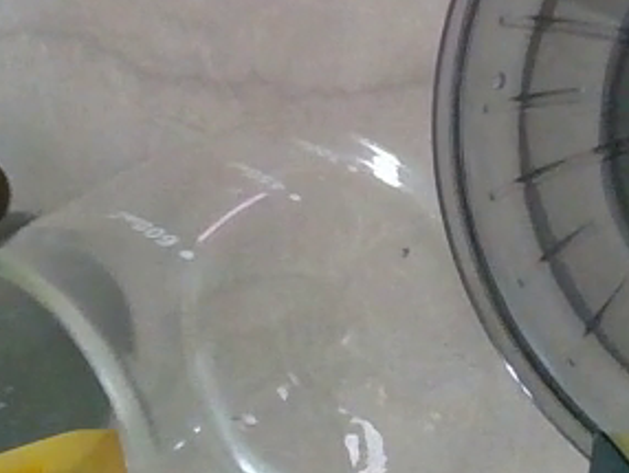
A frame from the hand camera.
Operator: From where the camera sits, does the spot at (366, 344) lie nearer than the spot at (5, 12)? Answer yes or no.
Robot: Yes
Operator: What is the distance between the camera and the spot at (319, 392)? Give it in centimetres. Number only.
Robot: 22.6
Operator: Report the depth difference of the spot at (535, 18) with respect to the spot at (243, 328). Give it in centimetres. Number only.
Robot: -11.5
